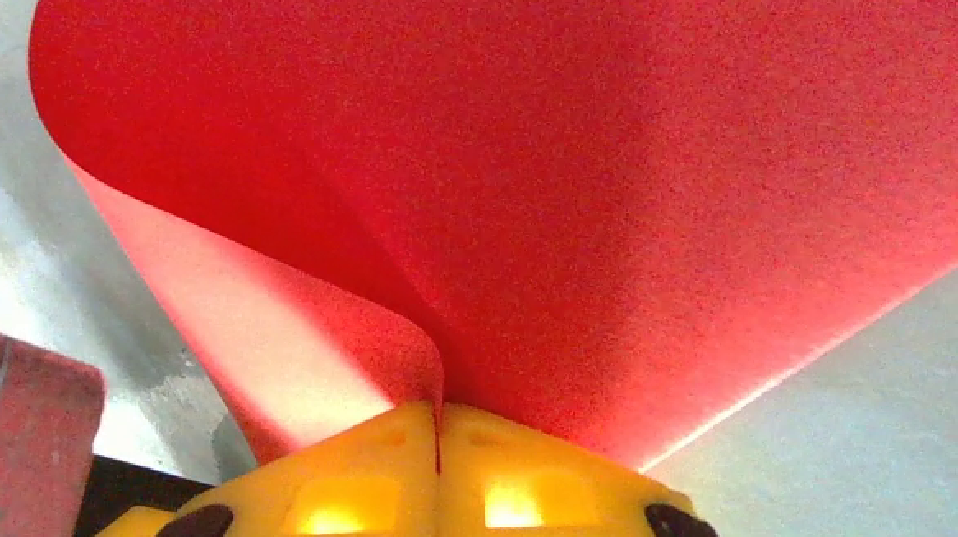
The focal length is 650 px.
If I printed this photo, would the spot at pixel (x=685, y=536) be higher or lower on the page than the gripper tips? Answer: In the photo, the spot at pixel (x=685, y=536) appears lower than the gripper tips.
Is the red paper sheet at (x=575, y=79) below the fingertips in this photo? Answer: No.
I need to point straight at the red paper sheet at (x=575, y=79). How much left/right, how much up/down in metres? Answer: 0.013 m to the right and 0.055 m up should do it.
